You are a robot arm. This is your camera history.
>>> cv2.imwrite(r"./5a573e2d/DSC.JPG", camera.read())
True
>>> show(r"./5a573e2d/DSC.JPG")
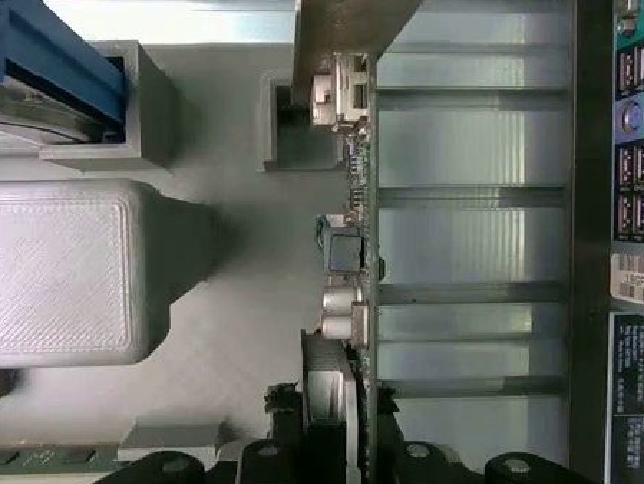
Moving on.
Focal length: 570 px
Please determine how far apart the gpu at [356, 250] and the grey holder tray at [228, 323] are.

108 mm.

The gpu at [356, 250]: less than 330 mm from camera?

Yes.

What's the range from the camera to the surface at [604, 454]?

227 mm.

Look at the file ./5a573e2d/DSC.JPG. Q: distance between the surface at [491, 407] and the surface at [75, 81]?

199 mm.

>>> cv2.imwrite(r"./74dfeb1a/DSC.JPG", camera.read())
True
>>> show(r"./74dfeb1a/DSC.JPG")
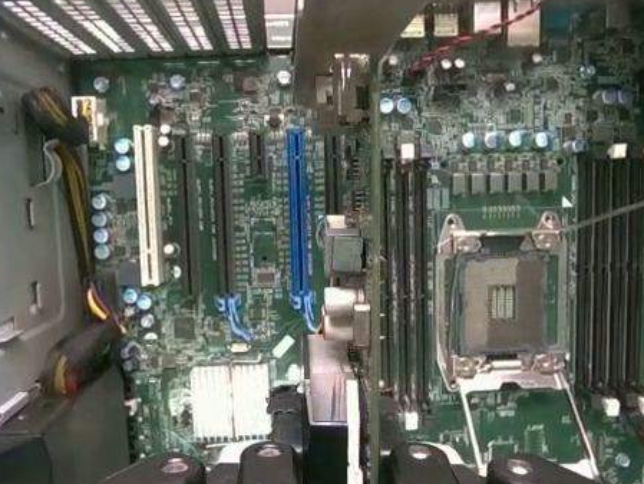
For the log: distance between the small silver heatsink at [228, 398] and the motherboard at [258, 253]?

85 mm.

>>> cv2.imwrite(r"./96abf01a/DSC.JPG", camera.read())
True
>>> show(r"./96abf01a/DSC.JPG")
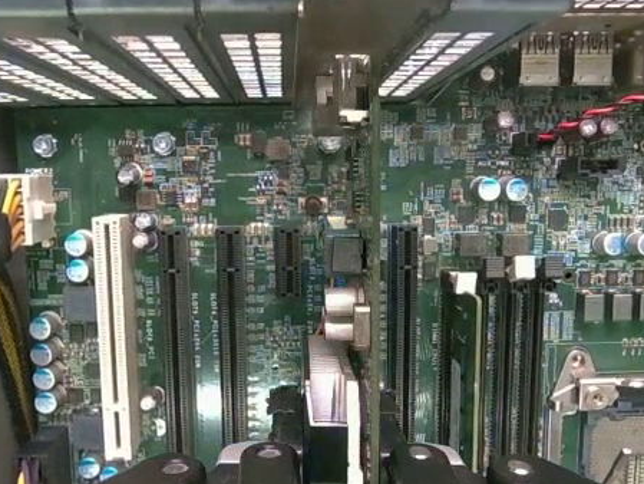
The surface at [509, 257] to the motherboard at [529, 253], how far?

15 mm.

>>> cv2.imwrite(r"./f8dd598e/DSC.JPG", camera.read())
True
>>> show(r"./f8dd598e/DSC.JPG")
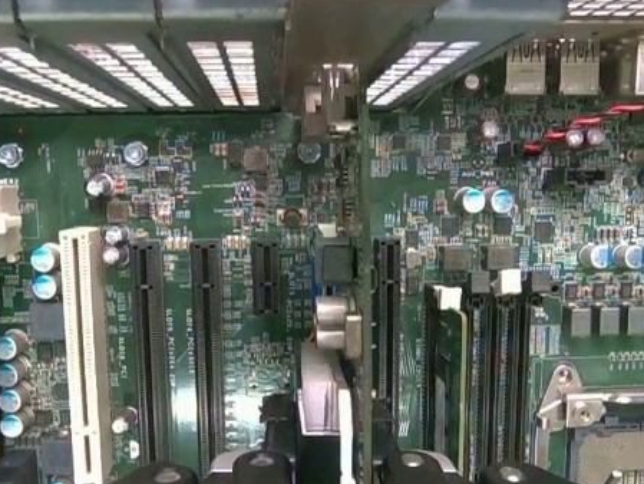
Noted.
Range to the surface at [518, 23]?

89 mm.

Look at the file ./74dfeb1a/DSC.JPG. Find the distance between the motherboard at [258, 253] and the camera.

319 mm.

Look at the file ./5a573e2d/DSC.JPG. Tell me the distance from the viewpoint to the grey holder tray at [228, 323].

226 mm.

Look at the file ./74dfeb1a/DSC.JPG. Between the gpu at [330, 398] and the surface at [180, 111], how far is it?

230 mm.

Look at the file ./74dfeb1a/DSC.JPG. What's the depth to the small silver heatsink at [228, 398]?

321 mm.

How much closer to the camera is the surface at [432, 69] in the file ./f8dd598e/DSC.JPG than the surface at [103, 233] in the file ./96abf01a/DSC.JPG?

63 mm.

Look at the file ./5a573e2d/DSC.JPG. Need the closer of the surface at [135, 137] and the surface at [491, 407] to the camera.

The surface at [135, 137].

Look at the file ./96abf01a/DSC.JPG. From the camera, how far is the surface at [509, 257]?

200 mm.

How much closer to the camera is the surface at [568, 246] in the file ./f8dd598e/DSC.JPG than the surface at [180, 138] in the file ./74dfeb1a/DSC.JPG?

98 mm.

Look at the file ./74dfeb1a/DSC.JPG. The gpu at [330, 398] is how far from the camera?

124 mm.

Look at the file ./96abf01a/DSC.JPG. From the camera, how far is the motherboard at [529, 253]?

210 mm.

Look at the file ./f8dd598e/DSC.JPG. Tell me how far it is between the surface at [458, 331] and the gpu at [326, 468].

75 mm.

